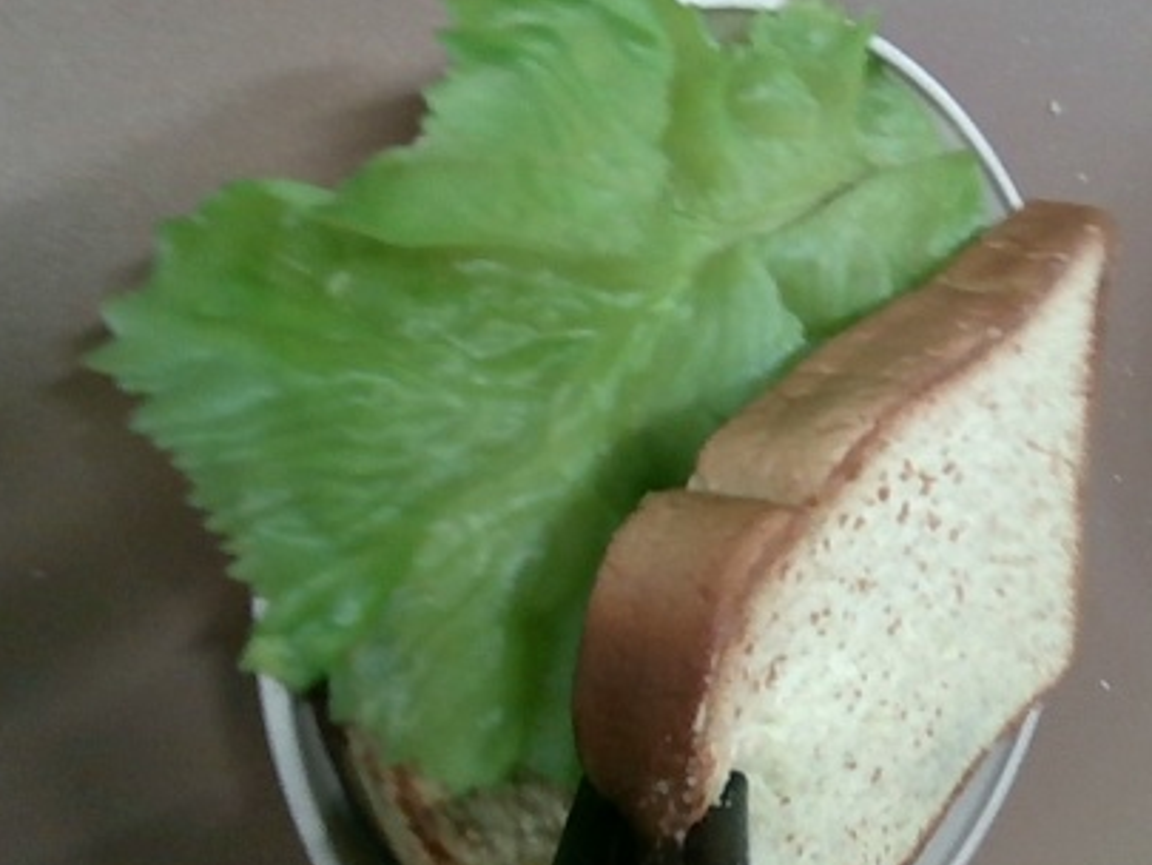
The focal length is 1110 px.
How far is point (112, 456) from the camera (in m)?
0.158
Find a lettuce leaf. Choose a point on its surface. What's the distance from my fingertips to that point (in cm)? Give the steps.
Where the fingertips would meet: pixel (660, 835), depth ≈ 16.4 cm
Lettuce leaf: pixel (476, 362), depth ≈ 14.7 cm
Forward = object depth - fingertip depth = 14.7 - 16.4 = -1.7 cm
Right of the fingertips ≈ -2.3 cm
Down from the fingertips ≈ -7.0 cm
Distance = √(forward² + right² + down²) = √((-1.7)² + (-2.3)² + (-7.0)²) = 7.6 cm
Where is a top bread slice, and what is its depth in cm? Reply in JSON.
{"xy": [874, 547], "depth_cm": 16.7}
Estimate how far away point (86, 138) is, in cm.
15.4
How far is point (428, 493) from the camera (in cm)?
14.3
